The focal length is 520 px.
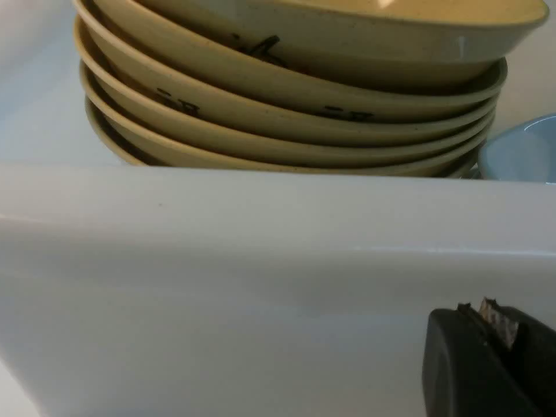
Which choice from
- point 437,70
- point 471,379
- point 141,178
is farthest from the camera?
point 437,70

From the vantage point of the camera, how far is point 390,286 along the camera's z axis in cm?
11.4

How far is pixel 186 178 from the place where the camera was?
12.3 centimetres

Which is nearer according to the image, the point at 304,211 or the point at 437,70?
the point at 304,211

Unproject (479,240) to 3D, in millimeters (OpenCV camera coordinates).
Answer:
(43, 7, 113)

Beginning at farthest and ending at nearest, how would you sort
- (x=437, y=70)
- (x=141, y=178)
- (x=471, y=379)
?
(x=437, y=70)
(x=141, y=178)
(x=471, y=379)

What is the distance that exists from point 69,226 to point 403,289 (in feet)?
0.242

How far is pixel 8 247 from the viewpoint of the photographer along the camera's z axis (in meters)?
0.115

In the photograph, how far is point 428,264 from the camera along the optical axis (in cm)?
11.0

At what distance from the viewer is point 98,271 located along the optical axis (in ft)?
0.385

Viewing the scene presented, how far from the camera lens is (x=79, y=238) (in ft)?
0.368

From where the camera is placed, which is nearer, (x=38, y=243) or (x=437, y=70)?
(x=38, y=243)

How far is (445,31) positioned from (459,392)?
13.5 cm

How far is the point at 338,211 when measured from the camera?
0.118 metres

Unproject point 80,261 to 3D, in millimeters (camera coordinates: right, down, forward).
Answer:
(-44, 12, 116)

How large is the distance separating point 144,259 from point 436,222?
2.55 inches

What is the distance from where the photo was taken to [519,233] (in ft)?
0.377

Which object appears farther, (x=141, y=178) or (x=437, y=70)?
(x=437, y=70)

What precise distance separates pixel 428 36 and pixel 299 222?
104mm

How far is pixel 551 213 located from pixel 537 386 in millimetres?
47

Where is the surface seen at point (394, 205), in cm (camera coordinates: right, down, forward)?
(2.7, -0.1, 12.0)

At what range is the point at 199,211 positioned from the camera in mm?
116
